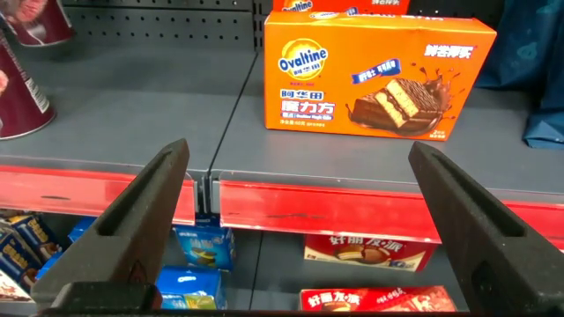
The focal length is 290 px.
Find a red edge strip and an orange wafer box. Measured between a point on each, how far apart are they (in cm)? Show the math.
Red edge strip: at (335, 211), depth ~ 24.0 cm
Orange wafer box: at (374, 75), depth ~ 24.3 cm
Offset in the image plane ~ 12.0 cm
Depth offset = 24.3 - 24.0 = 0.3 cm
Straight-line distance = sqrt(offset in the image plane**2 + depth offset**2) = sqrt(12.0**2 + 0.3**2) = 12.0 cm
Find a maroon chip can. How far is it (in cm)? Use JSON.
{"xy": [18, 88], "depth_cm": 26.5}
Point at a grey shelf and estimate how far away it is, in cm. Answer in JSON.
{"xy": [132, 123], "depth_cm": 29.8}
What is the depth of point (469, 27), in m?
0.221
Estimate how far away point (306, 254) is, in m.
0.631
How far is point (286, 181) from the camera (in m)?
0.238
